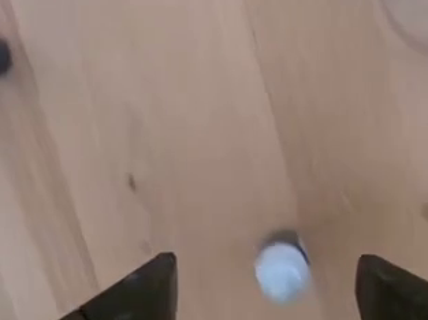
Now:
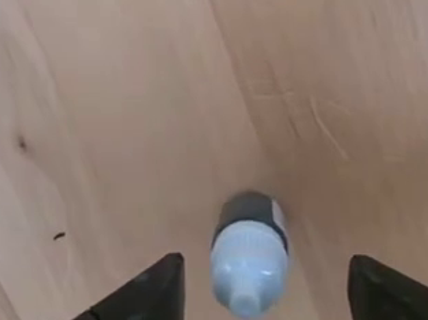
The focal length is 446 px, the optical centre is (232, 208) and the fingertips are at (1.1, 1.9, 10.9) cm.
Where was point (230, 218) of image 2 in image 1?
[269, 241]
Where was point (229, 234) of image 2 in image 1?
[268, 251]
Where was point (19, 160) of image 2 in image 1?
[128, 195]
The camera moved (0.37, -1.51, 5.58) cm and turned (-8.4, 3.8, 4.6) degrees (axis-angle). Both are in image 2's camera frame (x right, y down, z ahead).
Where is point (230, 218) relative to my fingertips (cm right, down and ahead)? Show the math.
Same point in image 1: (269, 241)
Lens distortion: small
With the camera's turn undone = (269, 241) rotated by (8.4, -3.8, -4.6) degrees = (239, 174)
Parallax in y = 174 - 218 = -44 px
Pixels from centre = 174 - 208 = -34 px
Depth = (focal length × move down - pixels from centre × move ahead) / parallax = (446 × (-1.51) - (-34) × 5.58) / (-44) = (-673.46 - (-189.72)) / (-44) = -483.74 / (-44) = 11.0 cm
Right of the camera = (x - centre x) × depth / focal length = (230 - 232) × 11.0 / 446 = 0.0 cm
Down from the camera = (y - centre y) × depth / focal length = (218 - 208) × 11.0 / 446 = 0.2 cm
From the fingertips = (right, down, depth) - fingertips = (0.0, 0.2, 11.0) - (1.1, 1.9, 10.9) = (-1.1, -1.7, 0.1) cm
Would the fingertips close on that exact spot? maybe
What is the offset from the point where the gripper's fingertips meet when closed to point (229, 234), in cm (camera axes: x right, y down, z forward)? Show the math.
Same point in image 1: (268, 251)
Lens distortion: small
With the camera's turn undone = (268, 251) rotated by (8.4, -3.8, -4.6) degrees = (239, 184)
Parallax in y = 184 - 234 = -50 px
Pixels from centre = 184 - 208 = -24 px
Depth = (focal length × move down - pixels from centre × move ahead) / parallax = (446 × (-1.51) - (-24) × 5.58) / (-50) = (-673.46 - (-133.92)) / (-50) = -539.54 / (-50) = 10.8 cm
Right of the camera = (x - centre x) × depth / focal length = (229 - 232) × 10.8 / 446 = -0.1 cm
Down from the camera = (y - centre y) × depth / focal length = (234 - 208) × 10.8 / 446 = 0.6 cm
From the fingertips = (right, down, depth) - fingertips = (-0.1, 0.6, 10.8) - (1.1, 1.9, 10.9) = (-1.2, -1.3, -0.1) cm
Would the fingertips close on that exact spot? maybe
